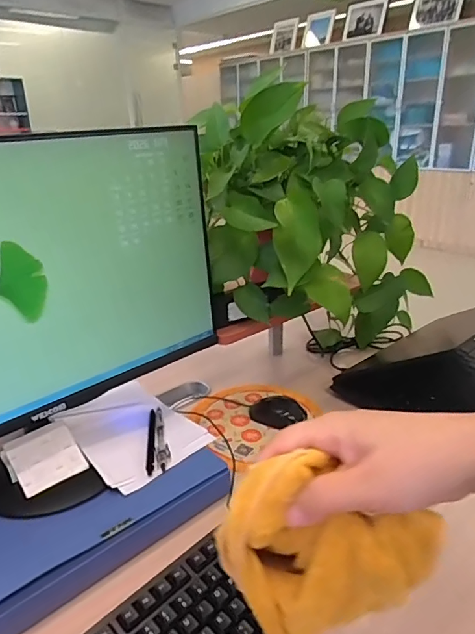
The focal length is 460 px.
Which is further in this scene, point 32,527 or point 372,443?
point 32,527

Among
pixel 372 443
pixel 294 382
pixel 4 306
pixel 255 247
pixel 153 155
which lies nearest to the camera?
pixel 372 443

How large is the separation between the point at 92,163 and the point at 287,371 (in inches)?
22.03

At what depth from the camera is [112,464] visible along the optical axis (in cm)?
57.6

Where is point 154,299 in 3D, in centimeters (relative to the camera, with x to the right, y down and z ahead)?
(-11.3, -2.4, 63.5)

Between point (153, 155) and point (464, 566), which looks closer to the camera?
point (464, 566)

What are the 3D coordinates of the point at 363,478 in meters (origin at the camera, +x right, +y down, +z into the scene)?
(0.073, 0.093, 0.266)

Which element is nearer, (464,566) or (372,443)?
(372,443)

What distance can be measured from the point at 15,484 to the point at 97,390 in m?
0.14

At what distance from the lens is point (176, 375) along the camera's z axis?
938mm

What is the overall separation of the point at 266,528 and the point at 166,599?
8.80 inches

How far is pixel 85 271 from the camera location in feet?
1.82

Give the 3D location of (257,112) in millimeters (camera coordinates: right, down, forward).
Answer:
(30, -305, 690)

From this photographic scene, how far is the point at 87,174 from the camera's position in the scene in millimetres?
521

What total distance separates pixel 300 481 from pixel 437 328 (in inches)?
32.43

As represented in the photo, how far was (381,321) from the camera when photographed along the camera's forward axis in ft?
2.82

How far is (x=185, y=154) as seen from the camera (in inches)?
23.69

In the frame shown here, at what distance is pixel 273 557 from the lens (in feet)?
1.14

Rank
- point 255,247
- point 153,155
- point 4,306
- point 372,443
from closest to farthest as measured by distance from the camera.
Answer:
1. point 372,443
2. point 4,306
3. point 153,155
4. point 255,247

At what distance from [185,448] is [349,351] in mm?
449

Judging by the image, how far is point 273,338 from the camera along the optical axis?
937 millimetres

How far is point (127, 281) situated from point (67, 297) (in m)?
0.08

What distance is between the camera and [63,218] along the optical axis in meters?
0.52
